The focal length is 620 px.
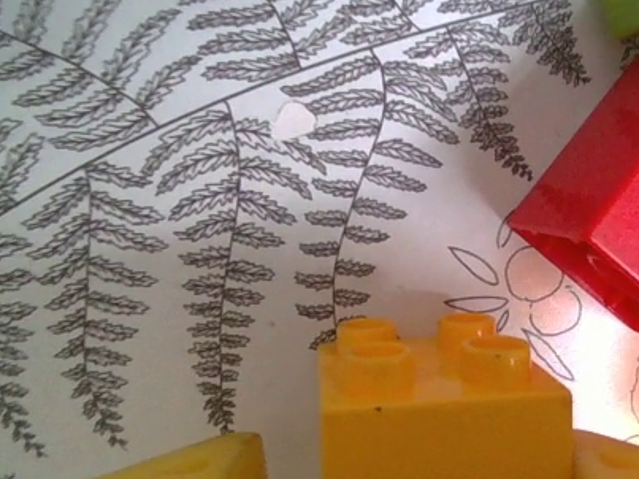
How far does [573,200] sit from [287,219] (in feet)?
0.148

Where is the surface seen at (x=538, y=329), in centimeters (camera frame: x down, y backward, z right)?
(1.6, -10.5, 3.8)

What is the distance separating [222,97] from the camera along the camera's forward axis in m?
0.101

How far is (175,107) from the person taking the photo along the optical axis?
0.333 ft

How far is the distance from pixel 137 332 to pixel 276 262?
25mm

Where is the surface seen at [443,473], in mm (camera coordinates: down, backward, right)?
(28, -74, 15)

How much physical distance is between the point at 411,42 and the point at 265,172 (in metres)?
0.032

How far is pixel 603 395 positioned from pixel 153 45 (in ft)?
0.319

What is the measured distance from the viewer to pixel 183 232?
0.103 meters

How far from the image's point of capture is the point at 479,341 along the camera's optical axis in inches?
3.24

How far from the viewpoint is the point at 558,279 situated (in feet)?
0.343

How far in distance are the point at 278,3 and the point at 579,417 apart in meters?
0.088

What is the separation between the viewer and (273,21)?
10.0 cm

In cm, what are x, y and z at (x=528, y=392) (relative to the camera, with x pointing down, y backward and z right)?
(1.9, -7.4, 2.6)

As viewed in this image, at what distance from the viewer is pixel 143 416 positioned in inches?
4.14

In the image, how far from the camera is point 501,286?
10.4 centimetres

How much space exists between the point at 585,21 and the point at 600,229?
0.047 metres

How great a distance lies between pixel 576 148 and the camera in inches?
3.82
